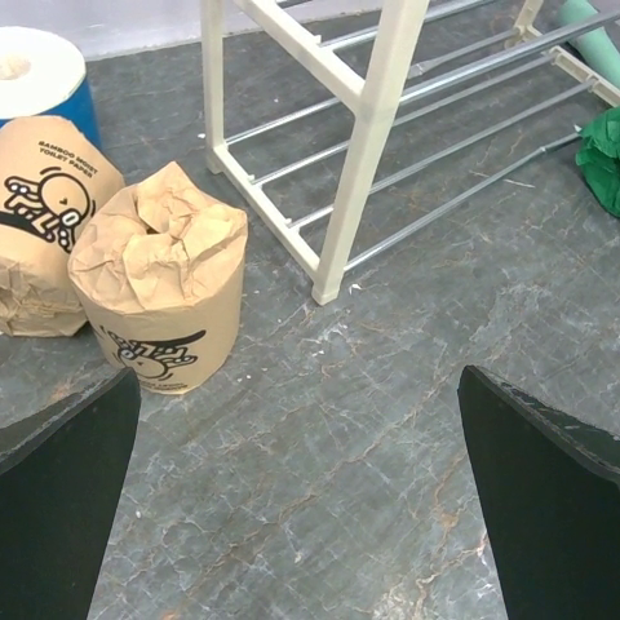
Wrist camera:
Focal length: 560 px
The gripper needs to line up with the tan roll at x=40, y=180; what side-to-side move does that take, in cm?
17.0 centimetres left

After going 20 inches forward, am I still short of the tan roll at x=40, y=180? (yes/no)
no

